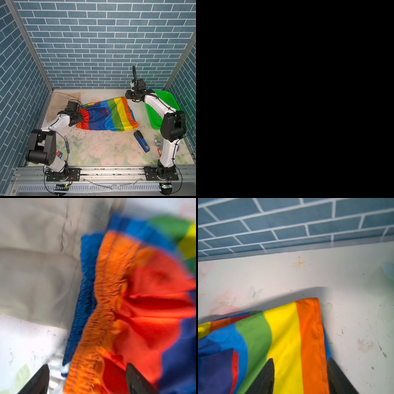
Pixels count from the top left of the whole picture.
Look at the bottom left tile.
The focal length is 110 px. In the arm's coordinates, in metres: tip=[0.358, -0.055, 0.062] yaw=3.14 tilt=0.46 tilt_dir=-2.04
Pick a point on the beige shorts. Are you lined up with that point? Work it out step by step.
Beige shorts: pixel (1, 257)
Where the gripper would land: (79, 351)
Error right in the image ≈ -0.080 m
Error up in the image ≈ 0.097 m
Image right, in the arm's axes = (cos(yaw), sin(yaw)) = (cos(3.14), sin(3.14)) = (-1.000, 0.002)
Image up, in the arm's axes = (-sin(yaw), cos(yaw)) = (-0.002, -1.000)
Move = error right × image right + error up × image up = -0.080 × (-1.000, 0.002) + 0.097 × (-0.002, -1.000) = (0.080, -0.097) m
New position = tip + move = (0.358, -0.055) + (0.080, -0.097) = (0.438, -0.152) m
Length of the move = √(0.080² + (-0.097)²) = 0.126 m
Lined up (within 0.02 m)? 0.126 ≥ 0.02, so no
